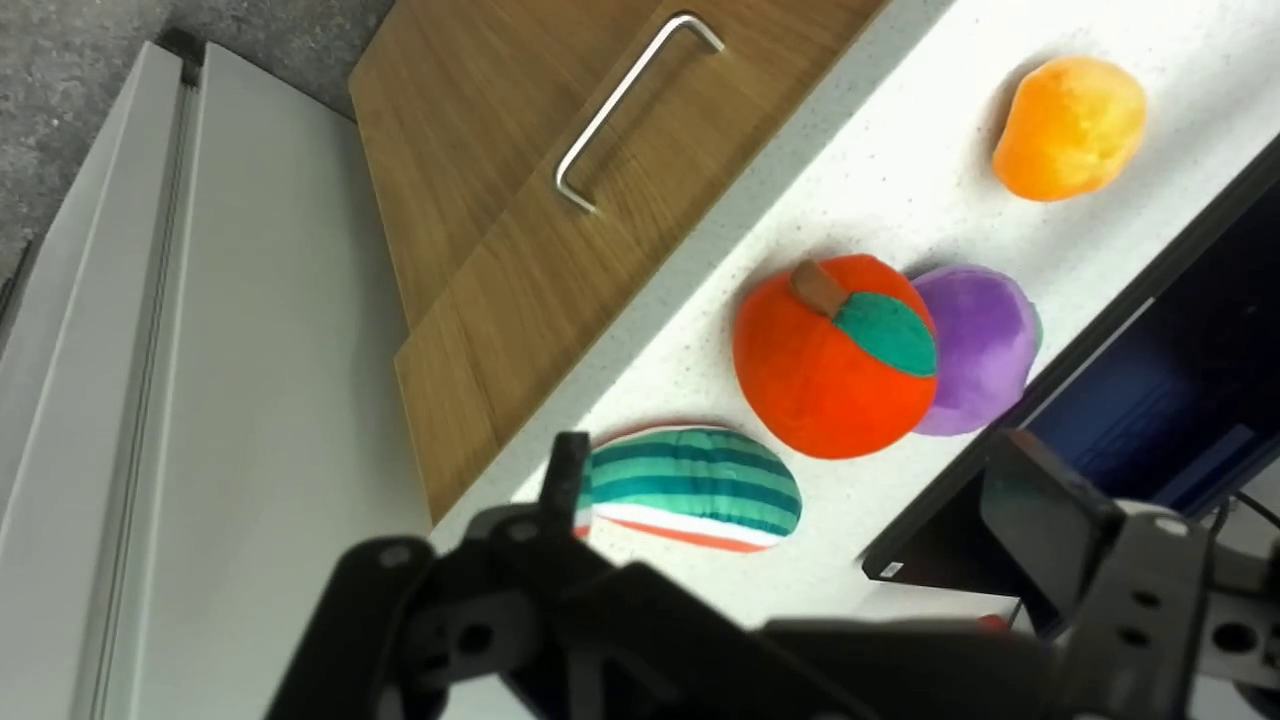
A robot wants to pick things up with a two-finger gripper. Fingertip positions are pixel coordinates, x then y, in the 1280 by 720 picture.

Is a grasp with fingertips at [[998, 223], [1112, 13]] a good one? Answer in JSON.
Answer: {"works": true}

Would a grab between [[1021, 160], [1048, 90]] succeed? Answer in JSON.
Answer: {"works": false, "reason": "too_narrow"}

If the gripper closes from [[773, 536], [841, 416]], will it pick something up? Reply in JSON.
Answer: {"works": false, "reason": "misses"}

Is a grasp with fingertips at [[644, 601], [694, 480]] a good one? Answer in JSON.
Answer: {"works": false, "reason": "finger_hits_object"}

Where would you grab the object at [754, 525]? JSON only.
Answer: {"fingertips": [[678, 546], [752, 406]]}

